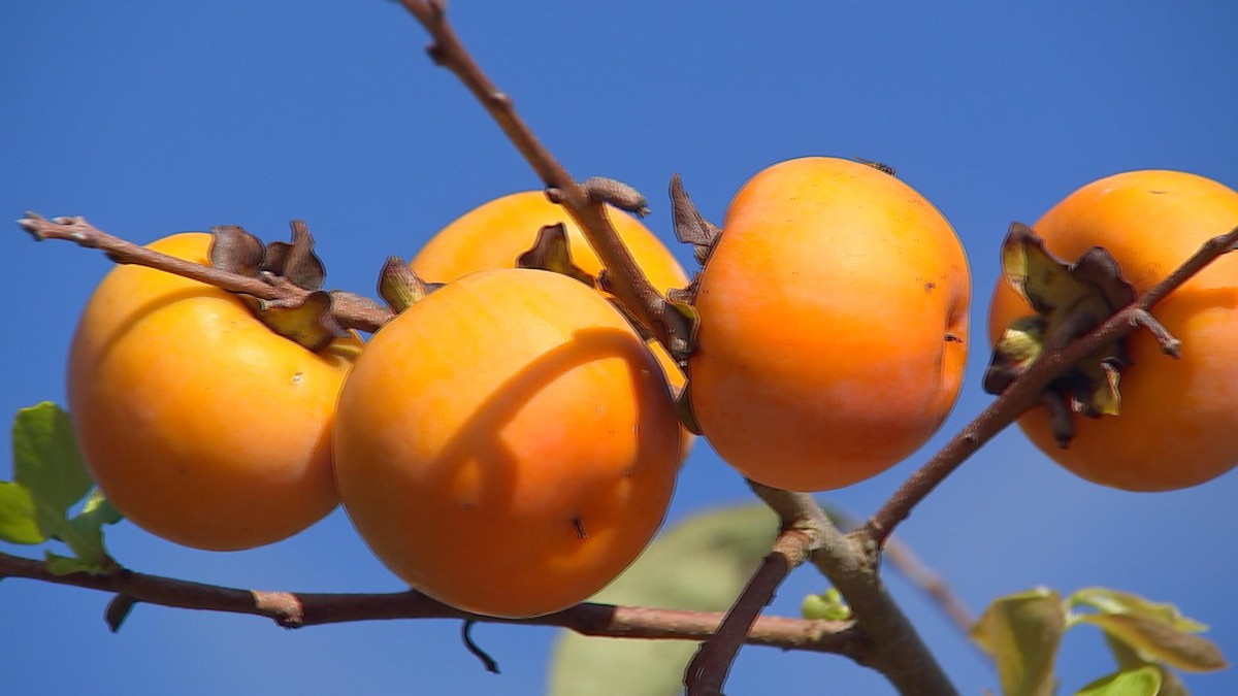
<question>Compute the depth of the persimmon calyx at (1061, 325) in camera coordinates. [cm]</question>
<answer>42.1 centimeters.</answer>
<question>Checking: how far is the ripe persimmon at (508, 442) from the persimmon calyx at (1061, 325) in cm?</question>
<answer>13.5 centimeters.</answer>
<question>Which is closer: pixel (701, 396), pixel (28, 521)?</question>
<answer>Pixel (701, 396).</answer>
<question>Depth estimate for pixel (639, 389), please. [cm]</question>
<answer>37.2 centimeters.</answer>
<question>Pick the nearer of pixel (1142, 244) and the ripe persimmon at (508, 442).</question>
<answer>The ripe persimmon at (508, 442).</answer>
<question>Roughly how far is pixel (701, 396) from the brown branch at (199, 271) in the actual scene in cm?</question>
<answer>10.4 centimeters.</answer>
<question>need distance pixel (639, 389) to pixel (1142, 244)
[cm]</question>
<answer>12.4 centimeters.</answer>
